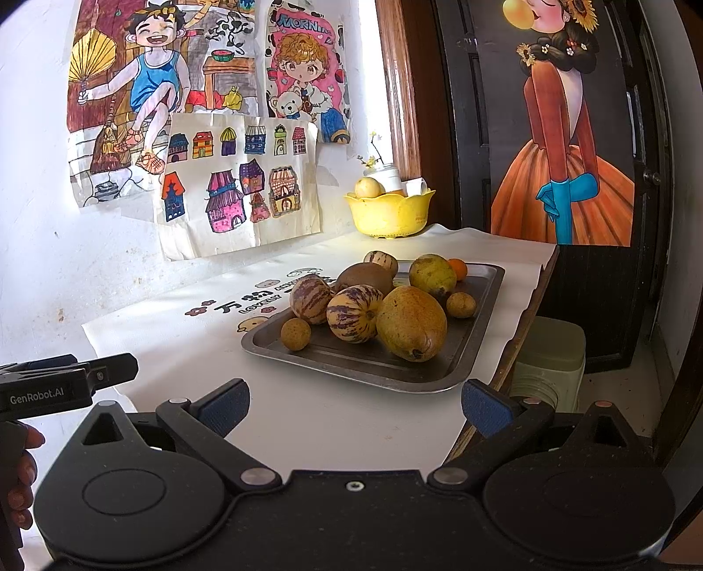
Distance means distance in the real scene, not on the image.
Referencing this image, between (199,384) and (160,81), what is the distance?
1.586 feet

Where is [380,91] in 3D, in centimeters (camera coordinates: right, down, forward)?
(6.5, -55.0, 72.5)

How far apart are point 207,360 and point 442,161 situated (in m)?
0.821

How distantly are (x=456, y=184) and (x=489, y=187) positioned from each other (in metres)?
0.107

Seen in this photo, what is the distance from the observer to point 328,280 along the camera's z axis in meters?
0.470

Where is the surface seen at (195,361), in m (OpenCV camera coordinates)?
(-0.147, 0.054, 0.276)

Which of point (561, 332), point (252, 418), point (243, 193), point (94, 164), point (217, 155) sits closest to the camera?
point (252, 418)

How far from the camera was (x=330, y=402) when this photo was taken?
21.6 cm

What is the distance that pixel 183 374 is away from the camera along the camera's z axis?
25.6cm

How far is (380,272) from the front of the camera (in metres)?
0.354

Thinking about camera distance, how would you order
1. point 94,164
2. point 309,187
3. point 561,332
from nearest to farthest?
1. point 94,164
2. point 309,187
3. point 561,332

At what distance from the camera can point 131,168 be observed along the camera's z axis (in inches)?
15.38

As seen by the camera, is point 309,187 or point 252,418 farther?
point 309,187

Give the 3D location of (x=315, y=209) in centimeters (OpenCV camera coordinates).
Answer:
(-8.8, -20.6, 70.1)

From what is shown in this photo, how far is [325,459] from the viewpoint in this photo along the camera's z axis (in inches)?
6.66

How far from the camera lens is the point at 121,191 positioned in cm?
38.6

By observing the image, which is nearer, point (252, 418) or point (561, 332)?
point (252, 418)

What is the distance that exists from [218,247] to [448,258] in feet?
1.296

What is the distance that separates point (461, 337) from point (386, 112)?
27.57 inches

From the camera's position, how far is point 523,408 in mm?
85

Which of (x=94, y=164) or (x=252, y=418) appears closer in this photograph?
(x=252, y=418)

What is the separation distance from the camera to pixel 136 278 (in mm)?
438

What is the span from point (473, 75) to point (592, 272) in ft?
2.530
